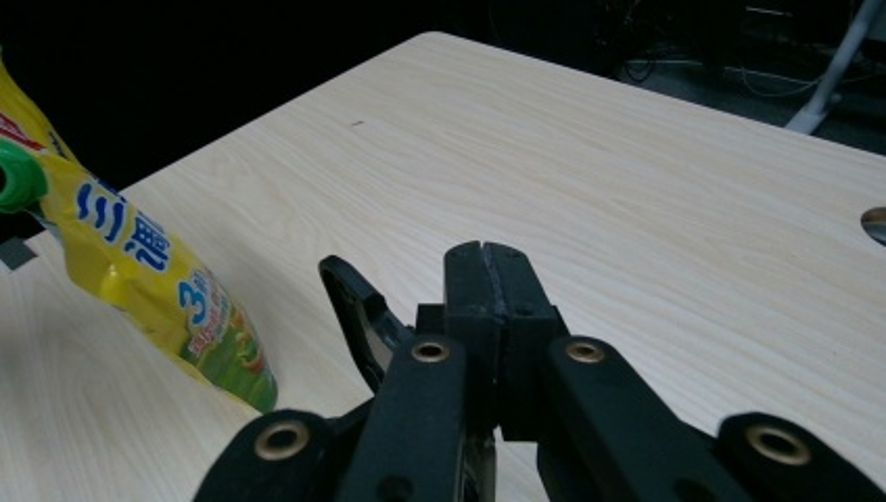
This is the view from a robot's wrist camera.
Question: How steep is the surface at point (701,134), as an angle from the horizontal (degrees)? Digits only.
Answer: 0

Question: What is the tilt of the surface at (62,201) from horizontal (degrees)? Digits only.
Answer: 77

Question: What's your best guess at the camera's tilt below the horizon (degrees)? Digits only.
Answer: 47

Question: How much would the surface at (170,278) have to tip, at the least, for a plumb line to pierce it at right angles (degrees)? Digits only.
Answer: 74

